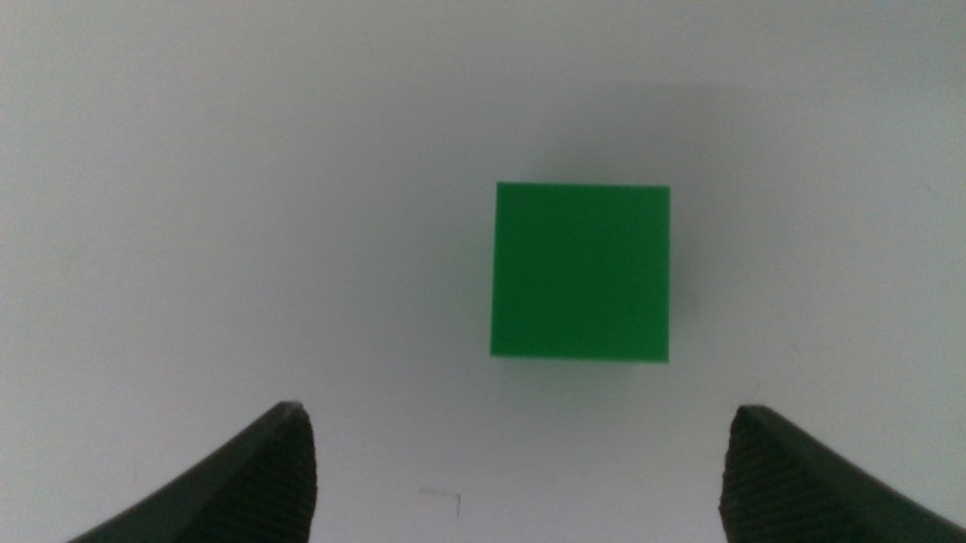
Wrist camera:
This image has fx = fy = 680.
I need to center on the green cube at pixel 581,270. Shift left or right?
Right.
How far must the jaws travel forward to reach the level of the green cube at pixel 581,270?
3.0in.
